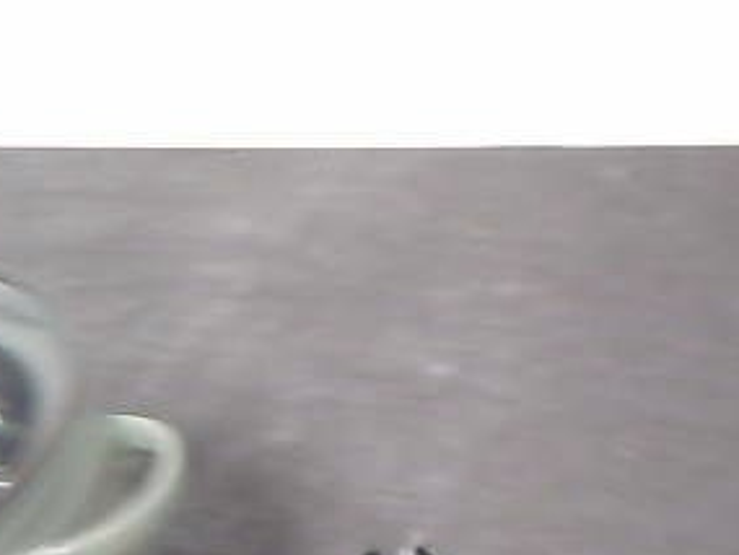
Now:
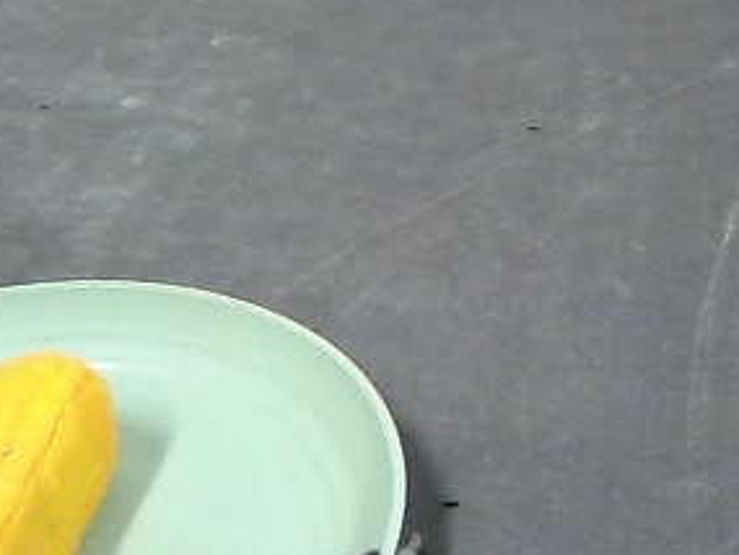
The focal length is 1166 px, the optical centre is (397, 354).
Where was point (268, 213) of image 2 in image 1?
[578, 511]
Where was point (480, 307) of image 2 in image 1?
out of view
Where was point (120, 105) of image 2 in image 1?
[430, 373]
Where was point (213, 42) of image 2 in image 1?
[502, 292]
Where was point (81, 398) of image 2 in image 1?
out of view
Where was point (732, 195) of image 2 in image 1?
out of view
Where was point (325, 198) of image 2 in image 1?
[628, 492]
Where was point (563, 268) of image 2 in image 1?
out of view
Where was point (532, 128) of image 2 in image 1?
out of view
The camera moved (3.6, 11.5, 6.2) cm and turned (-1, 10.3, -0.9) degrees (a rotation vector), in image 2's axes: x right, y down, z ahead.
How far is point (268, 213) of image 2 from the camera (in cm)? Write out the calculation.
In image 1: (578, 511)
Lens distortion: small
With the camera's turn undone = (578, 511) rotated by (1, -10.3, 0.9) degrees = (365, 490)
Shift in y = 490 - 213 = 277 px
Pixels from centre = 490 - 354 = 136 px
Depth = (focal length * move down - pixels from centre * move ahead) / shift = (1166 * 11.5 - 136 * 6.2) / 277 = (13409 - 843.2) / 277 = 12565.8 / 277 = 45.4 cm
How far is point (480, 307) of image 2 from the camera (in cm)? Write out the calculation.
In image 1: out of view, so can't triangulate
Depth ≈ 39.6 cm
